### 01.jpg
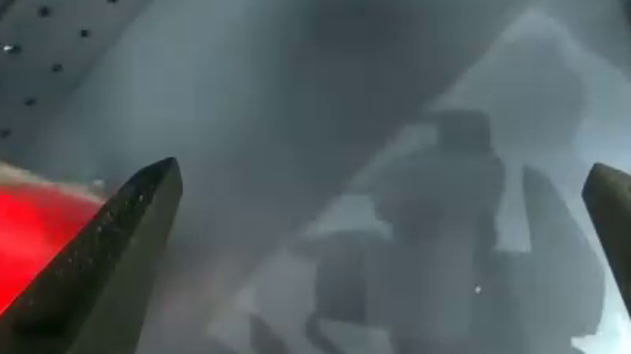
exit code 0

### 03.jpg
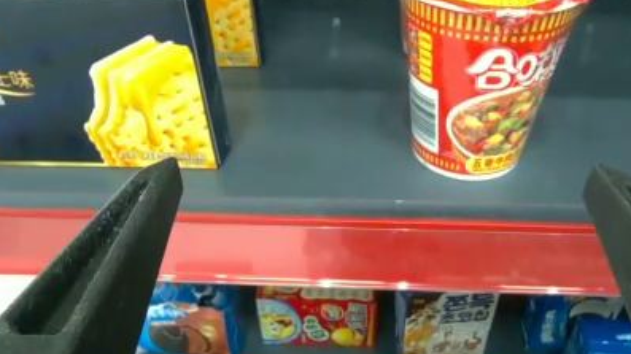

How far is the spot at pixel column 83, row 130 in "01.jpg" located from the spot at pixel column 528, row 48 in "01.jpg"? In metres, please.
0.225 m
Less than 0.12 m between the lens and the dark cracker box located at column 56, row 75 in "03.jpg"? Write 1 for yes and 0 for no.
0
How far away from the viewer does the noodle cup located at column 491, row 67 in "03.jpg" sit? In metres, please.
0.243 m
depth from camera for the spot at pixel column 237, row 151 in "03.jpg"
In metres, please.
0.329 m
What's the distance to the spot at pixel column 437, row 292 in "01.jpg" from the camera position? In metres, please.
0.188 m
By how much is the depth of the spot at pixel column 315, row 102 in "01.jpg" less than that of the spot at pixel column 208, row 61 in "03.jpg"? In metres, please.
0.059 m
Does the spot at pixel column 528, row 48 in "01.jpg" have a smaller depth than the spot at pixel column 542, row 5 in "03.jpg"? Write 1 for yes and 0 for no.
1
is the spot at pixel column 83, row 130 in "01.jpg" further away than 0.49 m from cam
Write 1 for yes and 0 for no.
0
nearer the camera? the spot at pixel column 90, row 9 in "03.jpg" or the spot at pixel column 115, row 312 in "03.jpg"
the spot at pixel column 115, row 312 in "03.jpg"
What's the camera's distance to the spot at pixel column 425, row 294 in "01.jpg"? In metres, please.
0.190 m
